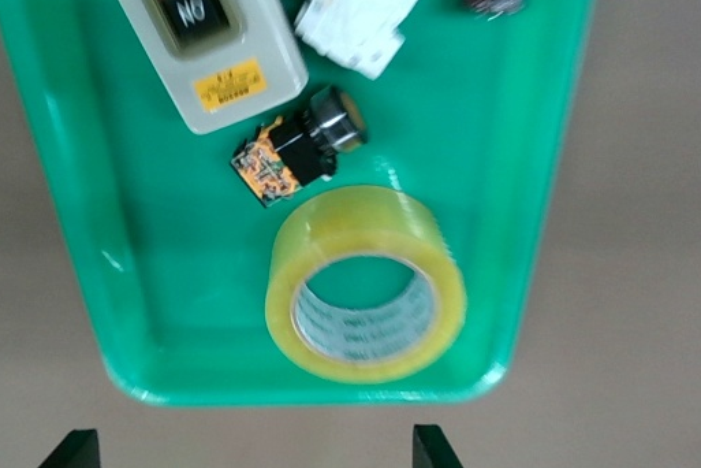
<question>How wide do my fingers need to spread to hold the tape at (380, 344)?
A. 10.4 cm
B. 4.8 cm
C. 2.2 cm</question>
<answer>A.</answer>
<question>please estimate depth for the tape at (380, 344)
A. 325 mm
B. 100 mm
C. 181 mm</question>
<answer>A.</answer>
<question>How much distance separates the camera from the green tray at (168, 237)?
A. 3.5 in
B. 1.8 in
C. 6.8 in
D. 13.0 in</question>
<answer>D.</answer>
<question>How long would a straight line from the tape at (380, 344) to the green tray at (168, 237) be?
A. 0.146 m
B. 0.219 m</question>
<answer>A.</answer>
